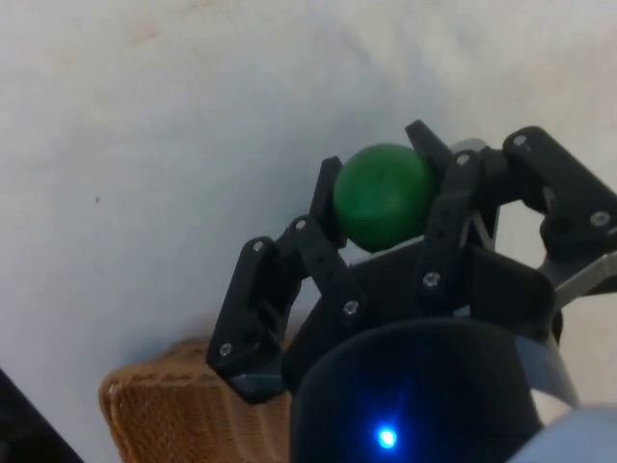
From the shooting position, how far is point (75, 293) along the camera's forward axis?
0.419 m

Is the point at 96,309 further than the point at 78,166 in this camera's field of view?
Yes

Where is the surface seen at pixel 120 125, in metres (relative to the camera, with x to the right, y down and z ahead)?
(-0.110, -0.067, 0.340)

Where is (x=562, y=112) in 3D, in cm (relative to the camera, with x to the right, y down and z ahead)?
(13.2, -6.8, 30.9)

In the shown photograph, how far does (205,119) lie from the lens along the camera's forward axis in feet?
1.089

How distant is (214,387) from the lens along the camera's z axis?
456mm

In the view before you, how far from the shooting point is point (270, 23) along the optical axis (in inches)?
11.75

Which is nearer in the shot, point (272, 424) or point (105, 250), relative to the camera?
point (105, 250)

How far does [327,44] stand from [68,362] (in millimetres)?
321

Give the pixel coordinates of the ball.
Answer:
(382, 195)

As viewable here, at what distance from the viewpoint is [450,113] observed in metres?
0.316

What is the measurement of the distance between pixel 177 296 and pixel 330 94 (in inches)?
7.21

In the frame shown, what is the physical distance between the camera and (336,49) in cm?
30.2

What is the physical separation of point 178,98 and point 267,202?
3.11 inches

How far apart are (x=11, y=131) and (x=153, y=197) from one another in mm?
89

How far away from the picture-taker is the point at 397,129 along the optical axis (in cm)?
32.4

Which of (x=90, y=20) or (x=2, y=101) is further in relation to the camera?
(x=2, y=101)

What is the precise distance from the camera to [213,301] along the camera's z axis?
0.411 m
